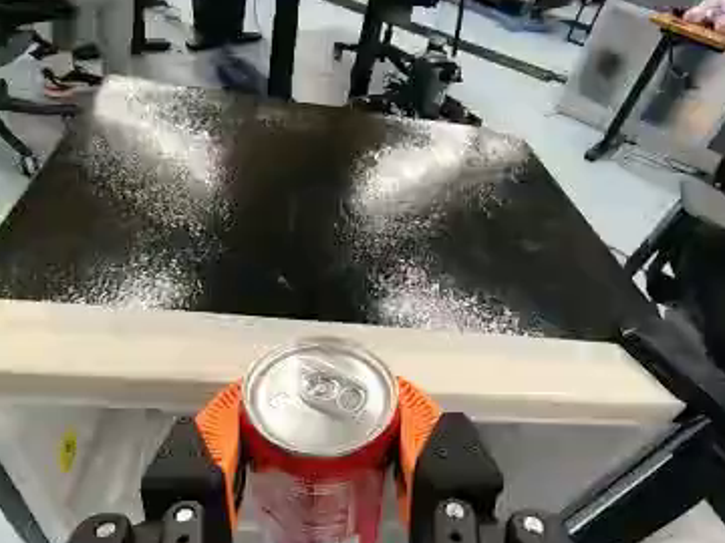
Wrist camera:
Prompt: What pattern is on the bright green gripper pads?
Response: The pads are orange, not green; they have ridges.

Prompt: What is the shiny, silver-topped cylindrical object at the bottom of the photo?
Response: It is a drink can.

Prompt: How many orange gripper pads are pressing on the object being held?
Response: Two

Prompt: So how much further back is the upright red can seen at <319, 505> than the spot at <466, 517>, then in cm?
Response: ~4 centimeters.

